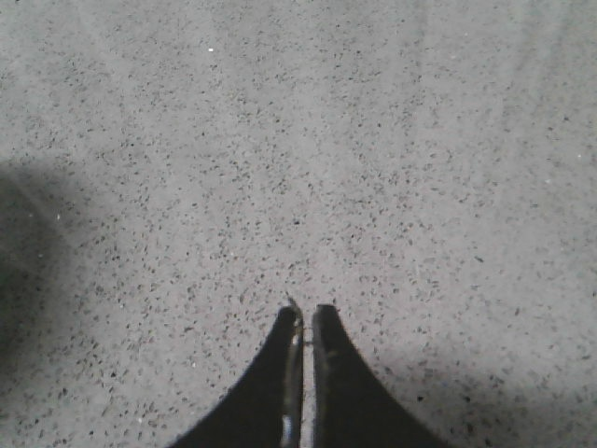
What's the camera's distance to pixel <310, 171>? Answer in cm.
26.3 centimetres
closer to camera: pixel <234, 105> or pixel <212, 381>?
pixel <212, 381>
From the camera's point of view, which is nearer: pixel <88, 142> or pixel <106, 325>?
pixel <106, 325>
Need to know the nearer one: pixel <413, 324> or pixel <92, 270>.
pixel <413, 324>
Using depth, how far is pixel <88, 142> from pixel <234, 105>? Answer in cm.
9.9 centimetres
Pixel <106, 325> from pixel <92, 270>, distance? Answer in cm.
3.5 centimetres
